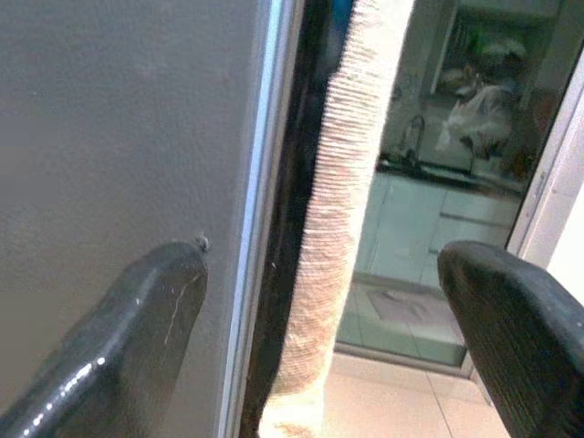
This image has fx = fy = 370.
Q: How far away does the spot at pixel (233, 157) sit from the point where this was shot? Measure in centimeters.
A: Maybe 13.0 cm.
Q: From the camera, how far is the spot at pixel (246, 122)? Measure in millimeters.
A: It's 127 mm away.
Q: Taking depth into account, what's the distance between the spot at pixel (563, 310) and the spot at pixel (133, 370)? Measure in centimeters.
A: The distance is about 7.2 cm.
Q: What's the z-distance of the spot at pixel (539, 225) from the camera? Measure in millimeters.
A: Roughly 1073 mm.
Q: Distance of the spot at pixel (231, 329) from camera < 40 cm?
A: Yes
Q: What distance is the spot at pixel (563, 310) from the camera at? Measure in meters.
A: It's 0.062 m away.
